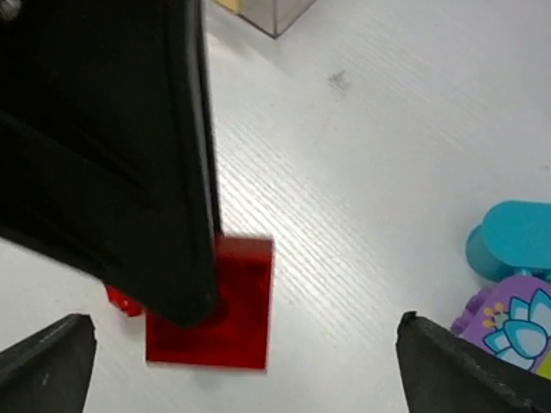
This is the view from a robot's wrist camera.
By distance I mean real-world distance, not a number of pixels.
(1) Distance, the point at (402, 169) to the point at (163, 104)?
Solution: around 27.3 cm
(2) Distance, the point at (371, 2) to the point at (327, 310)?
Solution: around 22.4 cm
(3) Distance, the point at (402, 110) to the point at (476, 287)?
Solution: around 12.4 cm
(4) Give me the range from the camera to the point at (476, 287).
Solution: around 33.0 cm
